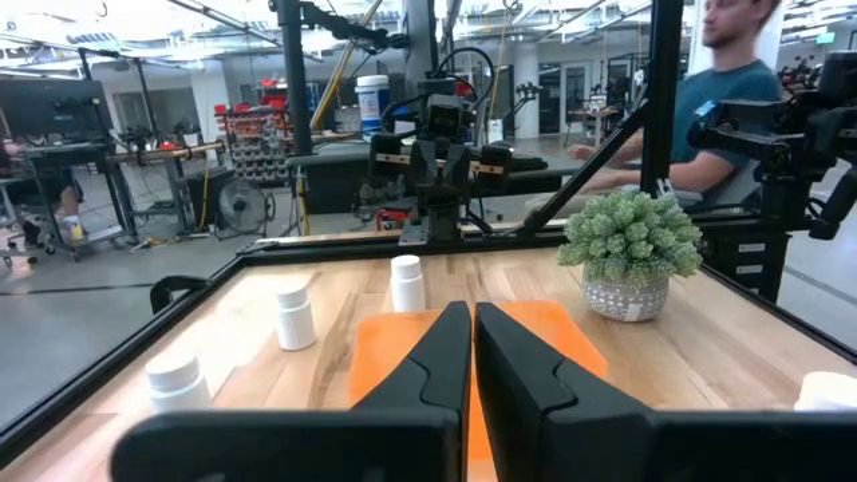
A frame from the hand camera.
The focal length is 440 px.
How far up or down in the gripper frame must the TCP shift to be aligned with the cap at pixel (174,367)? down 137 mm
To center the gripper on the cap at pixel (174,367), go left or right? left
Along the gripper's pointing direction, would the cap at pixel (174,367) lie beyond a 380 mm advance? nope
